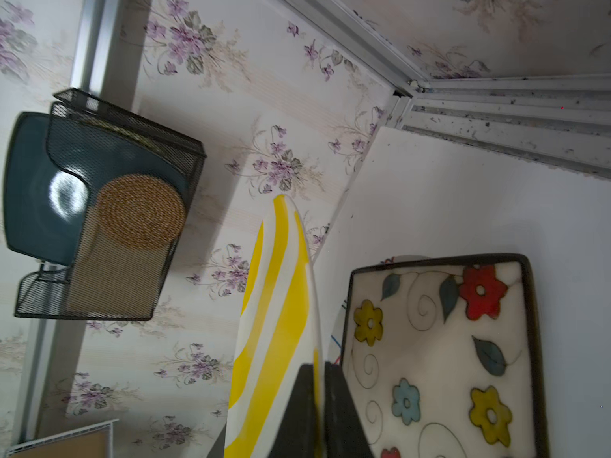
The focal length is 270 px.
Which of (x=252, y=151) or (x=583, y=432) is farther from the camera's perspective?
(x=252, y=151)

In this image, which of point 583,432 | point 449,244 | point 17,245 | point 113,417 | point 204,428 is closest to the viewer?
point 583,432

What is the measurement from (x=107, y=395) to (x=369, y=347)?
591 millimetres

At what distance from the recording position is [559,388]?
6.83 inches

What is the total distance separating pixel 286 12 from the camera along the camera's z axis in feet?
1.293

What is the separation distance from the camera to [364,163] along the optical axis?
45.3 cm

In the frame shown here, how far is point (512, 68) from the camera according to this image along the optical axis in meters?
0.297

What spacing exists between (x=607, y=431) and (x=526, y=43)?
1.032 ft

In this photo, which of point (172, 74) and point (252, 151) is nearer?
point (172, 74)

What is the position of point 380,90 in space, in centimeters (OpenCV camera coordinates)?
(13.7, -23.3, 47.2)

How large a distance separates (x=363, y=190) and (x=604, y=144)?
0.274m

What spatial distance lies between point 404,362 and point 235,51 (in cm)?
44.1

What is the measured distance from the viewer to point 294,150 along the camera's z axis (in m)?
0.478

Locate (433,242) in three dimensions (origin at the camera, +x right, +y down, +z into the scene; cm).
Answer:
(14.2, 1.4, 28.9)

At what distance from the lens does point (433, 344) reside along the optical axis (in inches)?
9.58

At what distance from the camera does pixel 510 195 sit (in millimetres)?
229

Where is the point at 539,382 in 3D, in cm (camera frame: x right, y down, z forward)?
(15.0, 9.2, 16.4)

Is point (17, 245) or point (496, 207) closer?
point (496, 207)

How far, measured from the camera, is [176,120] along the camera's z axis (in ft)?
1.333

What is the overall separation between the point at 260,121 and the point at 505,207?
1.190ft

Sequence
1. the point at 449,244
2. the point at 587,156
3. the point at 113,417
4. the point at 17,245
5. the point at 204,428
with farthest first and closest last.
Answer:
the point at 204,428 > the point at 113,417 > the point at 17,245 > the point at 449,244 > the point at 587,156

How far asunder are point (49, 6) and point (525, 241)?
0.570 m

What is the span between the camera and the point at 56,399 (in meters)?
0.550
